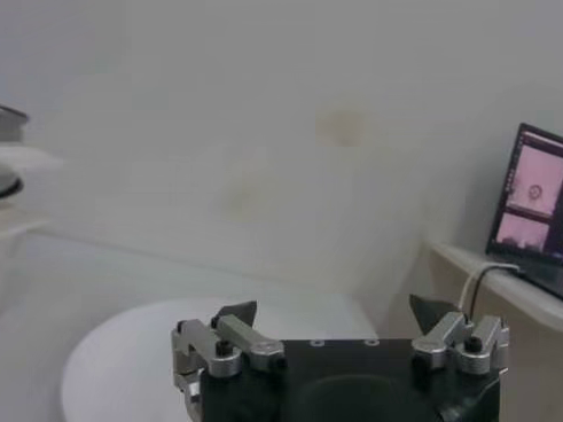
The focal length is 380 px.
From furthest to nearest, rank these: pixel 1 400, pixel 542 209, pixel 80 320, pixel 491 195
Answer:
pixel 491 195 → pixel 542 209 → pixel 80 320 → pixel 1 400

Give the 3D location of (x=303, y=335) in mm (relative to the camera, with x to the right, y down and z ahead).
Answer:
(33, 180, 548)

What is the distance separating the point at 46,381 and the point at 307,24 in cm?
63.8

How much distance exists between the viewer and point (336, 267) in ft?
2.515

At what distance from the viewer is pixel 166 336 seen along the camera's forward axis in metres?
0.460

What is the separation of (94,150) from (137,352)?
16.31 inches

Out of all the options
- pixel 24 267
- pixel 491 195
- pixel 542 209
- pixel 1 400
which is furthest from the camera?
pixel 491 195

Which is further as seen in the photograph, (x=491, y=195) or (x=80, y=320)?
(x=491, y=195)

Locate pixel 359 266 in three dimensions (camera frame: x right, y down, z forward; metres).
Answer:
(0.161, 0.114, 0.769)

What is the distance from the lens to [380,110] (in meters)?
0.717

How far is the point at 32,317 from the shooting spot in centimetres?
46.4

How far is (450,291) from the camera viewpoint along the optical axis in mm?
779

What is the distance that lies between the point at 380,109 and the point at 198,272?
0.456 m

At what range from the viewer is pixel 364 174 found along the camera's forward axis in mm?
737

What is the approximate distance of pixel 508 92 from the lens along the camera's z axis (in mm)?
726

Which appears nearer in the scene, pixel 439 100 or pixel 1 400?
pixel 1 400

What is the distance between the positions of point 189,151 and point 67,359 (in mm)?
401

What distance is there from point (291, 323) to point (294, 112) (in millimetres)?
376

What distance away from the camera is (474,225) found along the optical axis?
2.529 feet

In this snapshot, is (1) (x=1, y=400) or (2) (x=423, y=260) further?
(2) (x=423, y=260)

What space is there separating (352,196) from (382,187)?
6.4 centimetres

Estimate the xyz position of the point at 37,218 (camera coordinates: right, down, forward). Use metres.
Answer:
(-0.239, 0.008, 0.399)

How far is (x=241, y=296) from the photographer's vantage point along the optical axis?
0.651 m
